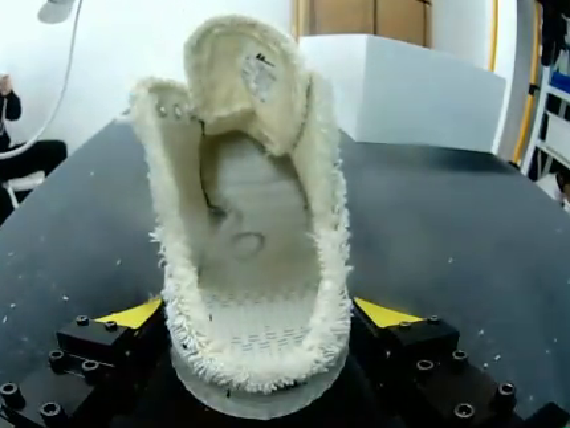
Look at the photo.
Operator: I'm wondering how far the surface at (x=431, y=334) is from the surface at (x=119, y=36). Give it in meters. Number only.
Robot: 1.68
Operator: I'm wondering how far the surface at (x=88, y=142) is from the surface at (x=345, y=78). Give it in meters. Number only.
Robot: 0.39
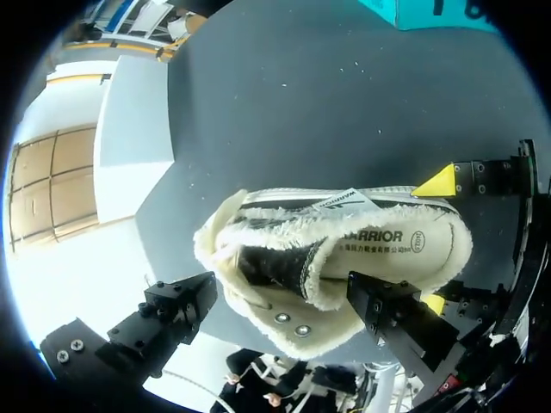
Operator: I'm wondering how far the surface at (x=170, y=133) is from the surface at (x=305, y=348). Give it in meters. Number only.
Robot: 0.36
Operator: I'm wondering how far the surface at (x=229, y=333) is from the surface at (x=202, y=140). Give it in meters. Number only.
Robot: 0.36
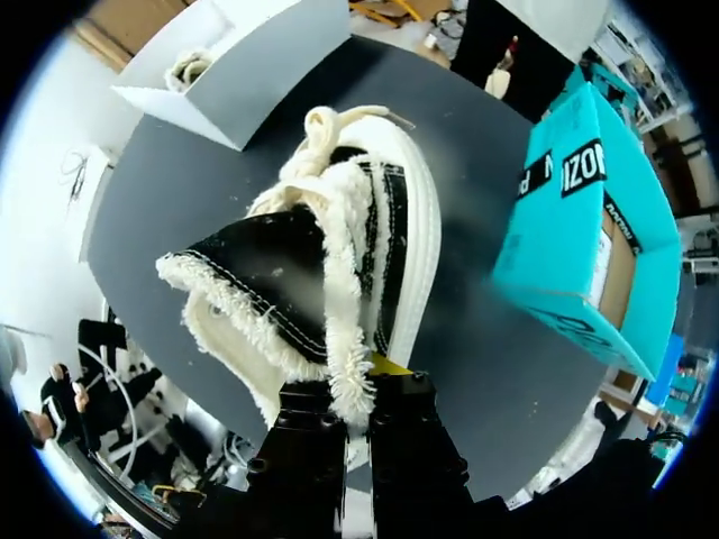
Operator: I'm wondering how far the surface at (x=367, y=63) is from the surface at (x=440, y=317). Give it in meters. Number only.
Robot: 0.39
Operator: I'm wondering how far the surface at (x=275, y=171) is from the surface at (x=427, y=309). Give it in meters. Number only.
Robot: 0.25
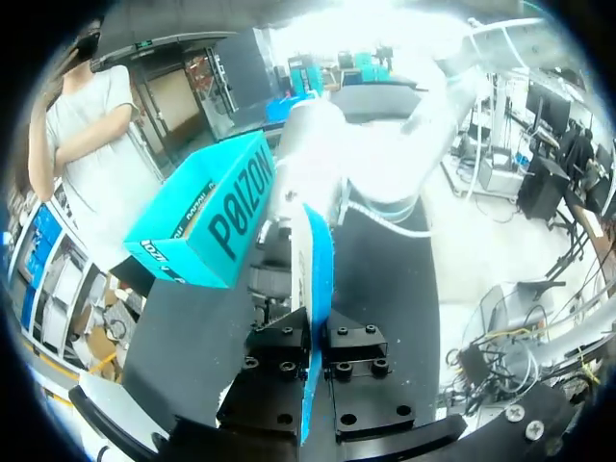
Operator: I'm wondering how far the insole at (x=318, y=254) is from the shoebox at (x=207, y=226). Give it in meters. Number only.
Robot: 0.28
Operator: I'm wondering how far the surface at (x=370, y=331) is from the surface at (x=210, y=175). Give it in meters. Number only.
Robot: 0.73
